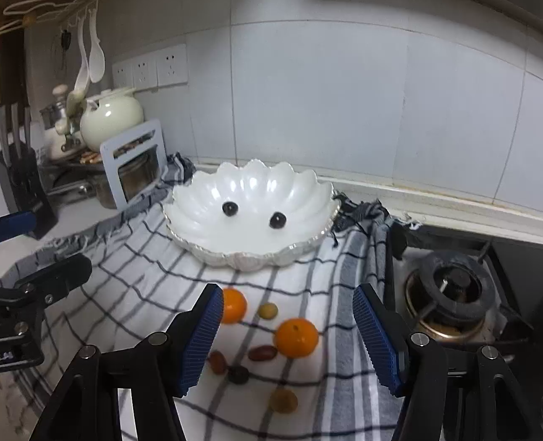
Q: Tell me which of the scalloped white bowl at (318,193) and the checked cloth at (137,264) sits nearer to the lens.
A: The checked cloth.
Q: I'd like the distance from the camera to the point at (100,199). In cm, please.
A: 53 centimeters.
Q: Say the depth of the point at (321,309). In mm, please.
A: 310 millimeters.
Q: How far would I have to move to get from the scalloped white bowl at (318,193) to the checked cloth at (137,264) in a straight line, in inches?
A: 13 inches.
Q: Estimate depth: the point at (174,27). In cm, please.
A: 42 centimeters.
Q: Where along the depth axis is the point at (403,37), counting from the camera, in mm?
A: 322 millimeters.
